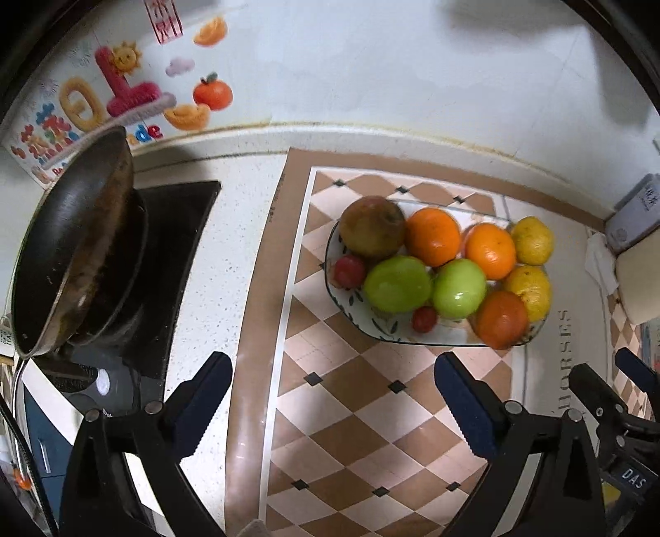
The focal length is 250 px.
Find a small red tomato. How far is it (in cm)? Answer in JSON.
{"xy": [425, 317], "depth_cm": 21.8}
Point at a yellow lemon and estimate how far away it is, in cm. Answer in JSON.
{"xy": [532, 237], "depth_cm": 20.9}
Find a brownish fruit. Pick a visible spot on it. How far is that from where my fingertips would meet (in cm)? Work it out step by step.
Where the fingertips would meet: at (331, 346), depth ≈ 13.1 cm
Brownish fruit: at (372, 224), depth ≈ 21.5 cm
Forward = object depth − fingertip depth = 21.5 − 13.1 = 8.4 cm
Right of the fingertips ≈ 3.5 cm
Down from the fingertips ≈ -8.4 cm
Straight-line distance = √(forward² + right² + down²) = √(8.4² + 3.5² + (-8.4)²) = 12.4 cm
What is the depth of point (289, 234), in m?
0.291
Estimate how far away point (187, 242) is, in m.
0.291
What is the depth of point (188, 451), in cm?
6.3
